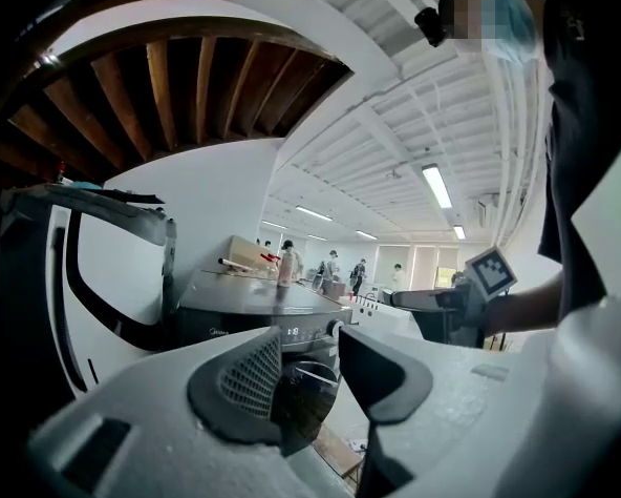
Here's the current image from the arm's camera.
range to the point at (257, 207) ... 1.8 m.
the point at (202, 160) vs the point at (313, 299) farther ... The point at (202, 160).
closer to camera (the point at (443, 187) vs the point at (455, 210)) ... The point at (443, 187).
